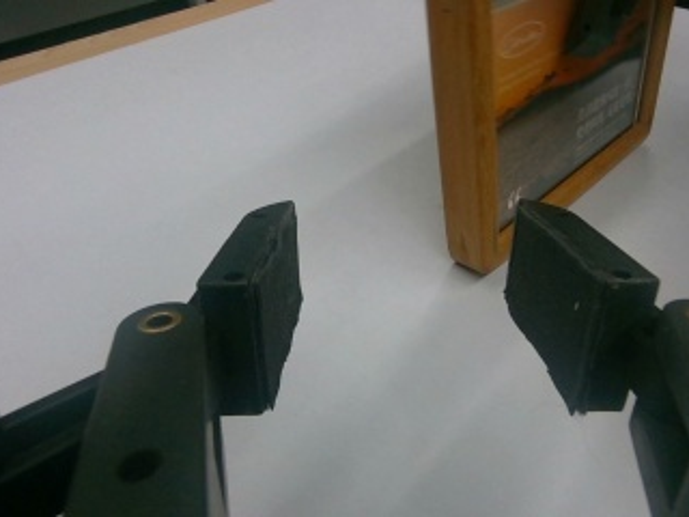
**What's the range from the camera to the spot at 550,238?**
3.5 inches, roughly.

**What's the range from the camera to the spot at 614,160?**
10.3 inches, roughly.

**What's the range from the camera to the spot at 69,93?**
13.2 inches, roughly.

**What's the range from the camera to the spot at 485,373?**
6.9 inches, roughly.

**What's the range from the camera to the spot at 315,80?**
13.5 inches, roughly.

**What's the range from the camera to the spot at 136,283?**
8.4 inches, roughly.

